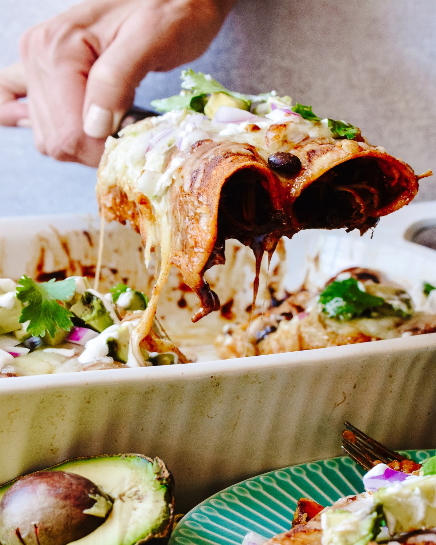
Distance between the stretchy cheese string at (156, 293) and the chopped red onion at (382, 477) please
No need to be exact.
0.12 m

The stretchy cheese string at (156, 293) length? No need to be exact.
0.06 m

